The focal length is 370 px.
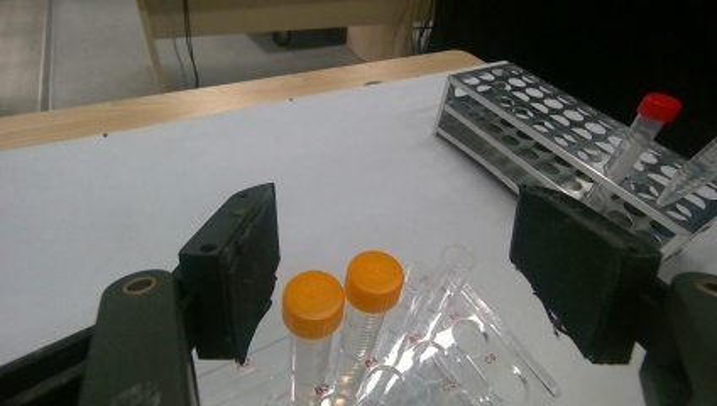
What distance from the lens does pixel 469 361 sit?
0.237 meters

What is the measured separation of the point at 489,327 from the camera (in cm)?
25.7

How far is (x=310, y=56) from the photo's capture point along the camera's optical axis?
7.214 ft

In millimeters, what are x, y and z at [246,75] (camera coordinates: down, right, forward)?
(-675, -592, 1931)

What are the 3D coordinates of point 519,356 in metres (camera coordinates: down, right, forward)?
(0.102, 0.108, 0.243)

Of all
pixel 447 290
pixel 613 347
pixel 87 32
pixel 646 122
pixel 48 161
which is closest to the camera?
pixel 613 347

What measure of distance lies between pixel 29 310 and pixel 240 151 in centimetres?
20.3

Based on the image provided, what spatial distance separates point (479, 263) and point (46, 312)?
30.2cm

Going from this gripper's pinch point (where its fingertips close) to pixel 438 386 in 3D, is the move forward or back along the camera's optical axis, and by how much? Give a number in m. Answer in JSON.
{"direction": "forward", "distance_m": 0.109}

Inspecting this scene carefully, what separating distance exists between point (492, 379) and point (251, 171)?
0.856 feet

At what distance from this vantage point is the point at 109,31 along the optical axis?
2.182 metres

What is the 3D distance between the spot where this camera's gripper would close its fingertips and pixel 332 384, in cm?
8.7

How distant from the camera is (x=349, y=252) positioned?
29.0cm

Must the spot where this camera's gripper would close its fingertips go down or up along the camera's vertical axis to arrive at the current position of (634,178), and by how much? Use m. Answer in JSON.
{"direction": "up", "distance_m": 0.021}

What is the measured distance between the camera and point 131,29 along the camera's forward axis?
2.243 m

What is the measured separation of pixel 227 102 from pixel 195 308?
445 mm

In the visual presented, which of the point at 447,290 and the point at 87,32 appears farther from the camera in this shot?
the point at 87,32

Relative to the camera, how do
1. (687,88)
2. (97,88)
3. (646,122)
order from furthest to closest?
(97,88) → (687,88) → (646,122)

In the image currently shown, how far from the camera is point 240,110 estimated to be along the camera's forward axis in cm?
41.9

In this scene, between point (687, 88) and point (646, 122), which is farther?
point (687, 88)

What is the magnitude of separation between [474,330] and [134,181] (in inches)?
11.91

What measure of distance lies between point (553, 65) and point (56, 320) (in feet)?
4.251

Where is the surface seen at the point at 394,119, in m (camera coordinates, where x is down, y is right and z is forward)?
(-0.102, 0.044, 0.446)

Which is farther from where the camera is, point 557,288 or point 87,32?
point 87,32

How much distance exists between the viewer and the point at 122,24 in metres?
2.288

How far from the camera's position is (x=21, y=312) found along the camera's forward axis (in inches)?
8.88

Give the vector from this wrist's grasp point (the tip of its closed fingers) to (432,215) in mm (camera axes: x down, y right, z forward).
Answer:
(9, 57, 220)
